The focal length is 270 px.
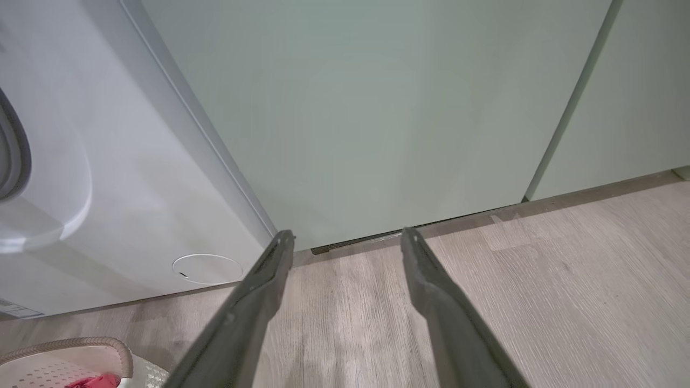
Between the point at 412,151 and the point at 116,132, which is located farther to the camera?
the point at 412,151

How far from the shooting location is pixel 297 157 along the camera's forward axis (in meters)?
0.298

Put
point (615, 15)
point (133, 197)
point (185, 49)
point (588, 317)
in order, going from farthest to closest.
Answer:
point (588, 317), point (133, 197), point (615, 15), point (185, 49)

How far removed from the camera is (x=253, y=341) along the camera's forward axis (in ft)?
0.216

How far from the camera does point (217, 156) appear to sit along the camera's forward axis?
295 mm

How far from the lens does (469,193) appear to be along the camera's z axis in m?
0.398

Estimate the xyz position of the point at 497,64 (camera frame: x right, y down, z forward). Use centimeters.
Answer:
(15.1, -12.9, 25.2)

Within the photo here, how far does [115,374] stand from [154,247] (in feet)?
0.680

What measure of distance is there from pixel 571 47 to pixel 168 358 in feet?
2.352

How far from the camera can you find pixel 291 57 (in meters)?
0.220

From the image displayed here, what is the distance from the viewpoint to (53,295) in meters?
0.450

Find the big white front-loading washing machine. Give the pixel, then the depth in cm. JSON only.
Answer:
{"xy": [124, 178], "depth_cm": 27.9}

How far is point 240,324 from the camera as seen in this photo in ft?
0.212

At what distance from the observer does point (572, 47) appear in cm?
25.0

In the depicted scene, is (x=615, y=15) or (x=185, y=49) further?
(x=615, y=15)

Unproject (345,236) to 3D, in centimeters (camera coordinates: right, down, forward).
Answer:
(0.3, 6.7, 43.3)

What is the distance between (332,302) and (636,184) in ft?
2.187

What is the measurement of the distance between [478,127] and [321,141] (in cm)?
18.5
